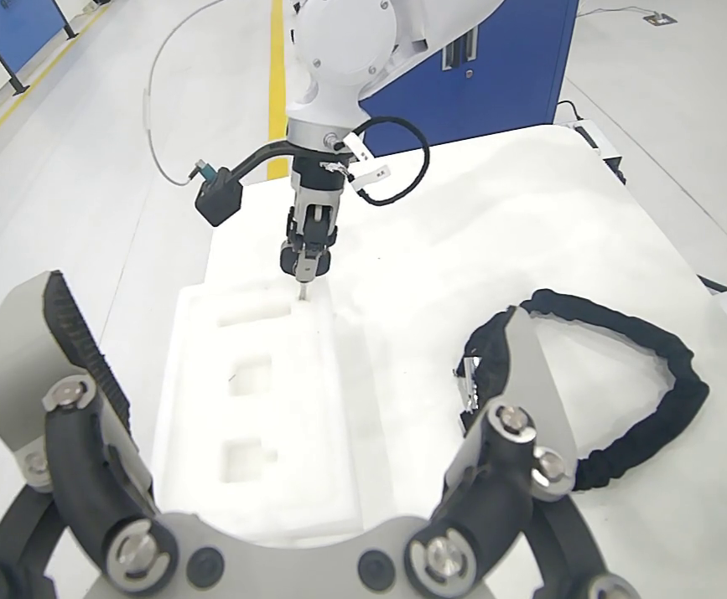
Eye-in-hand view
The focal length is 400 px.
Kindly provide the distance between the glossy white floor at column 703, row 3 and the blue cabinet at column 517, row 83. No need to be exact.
194 centimetres.
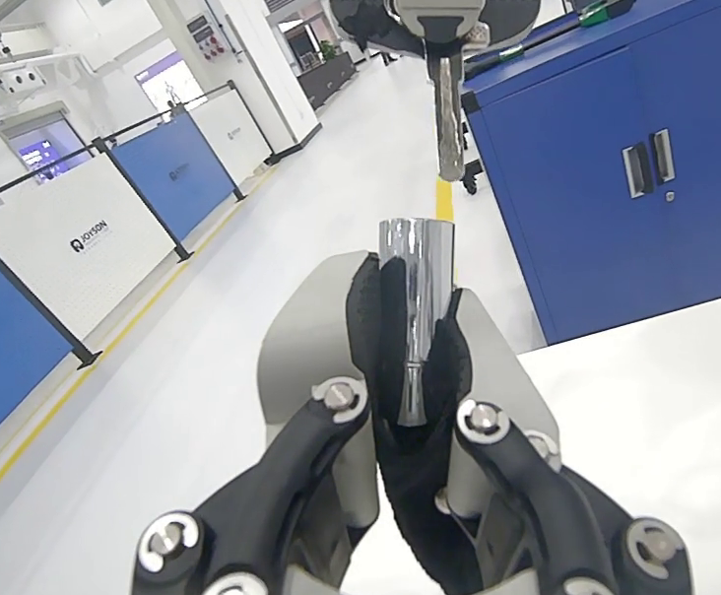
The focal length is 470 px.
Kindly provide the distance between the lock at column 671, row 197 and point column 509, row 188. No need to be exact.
34 centimetres.
